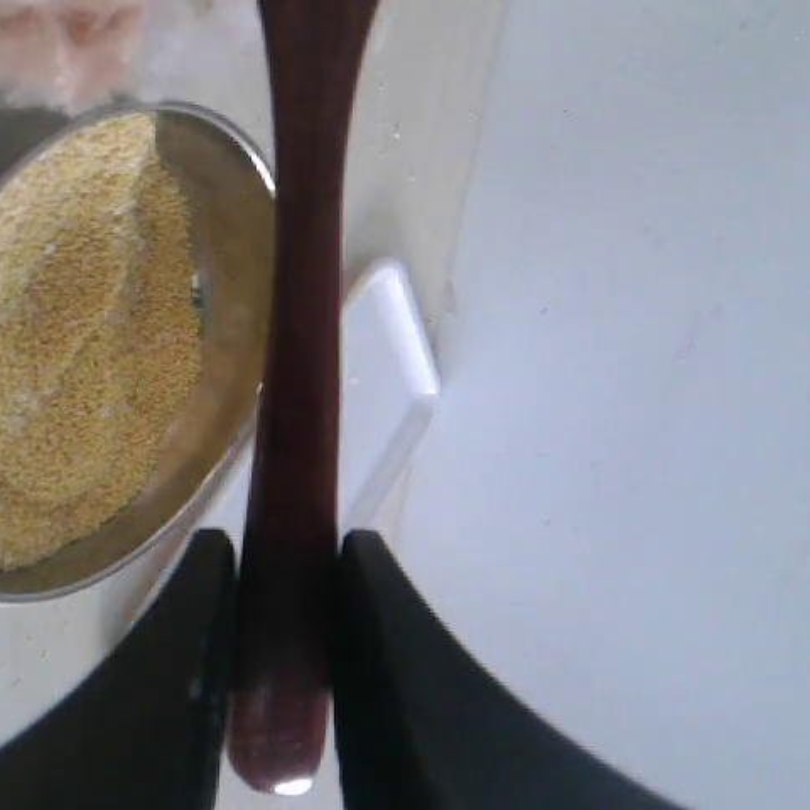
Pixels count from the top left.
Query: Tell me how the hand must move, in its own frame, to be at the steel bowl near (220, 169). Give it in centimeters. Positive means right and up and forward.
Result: (-1.8, 4.2, 14.3)
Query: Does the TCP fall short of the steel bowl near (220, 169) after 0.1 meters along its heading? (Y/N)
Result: Y.
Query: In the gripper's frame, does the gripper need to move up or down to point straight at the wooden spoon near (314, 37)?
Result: up
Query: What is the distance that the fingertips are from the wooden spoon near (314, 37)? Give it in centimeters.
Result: 7.5
